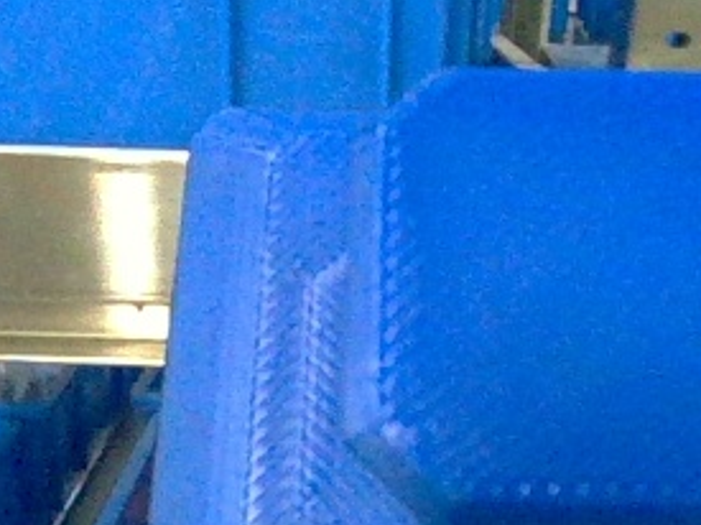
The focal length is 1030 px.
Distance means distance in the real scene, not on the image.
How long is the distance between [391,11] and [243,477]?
390 mm

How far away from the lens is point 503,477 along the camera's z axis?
0.172 feet

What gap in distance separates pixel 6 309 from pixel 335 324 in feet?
1.461

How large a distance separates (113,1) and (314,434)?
0.409 meters

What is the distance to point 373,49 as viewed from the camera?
17.42 inches

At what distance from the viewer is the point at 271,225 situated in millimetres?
67

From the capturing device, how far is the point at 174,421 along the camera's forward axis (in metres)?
0.065

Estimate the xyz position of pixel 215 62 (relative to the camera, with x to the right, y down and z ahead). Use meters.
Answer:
(-0.056, -0.083, 0.447)

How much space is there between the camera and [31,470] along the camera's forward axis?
112.1cm

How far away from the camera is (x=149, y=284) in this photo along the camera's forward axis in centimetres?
46.6

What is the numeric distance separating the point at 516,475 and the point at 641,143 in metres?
0.024

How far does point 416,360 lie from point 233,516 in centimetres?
1.5

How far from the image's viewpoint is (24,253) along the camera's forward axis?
0.466 metres

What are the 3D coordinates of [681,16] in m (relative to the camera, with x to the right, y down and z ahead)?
(0.172, -0.126, 0.541)

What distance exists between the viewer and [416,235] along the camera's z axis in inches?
2.34

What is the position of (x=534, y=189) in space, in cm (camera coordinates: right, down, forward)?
(1.1, -0.4, 6.2)

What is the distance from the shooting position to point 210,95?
0.452m
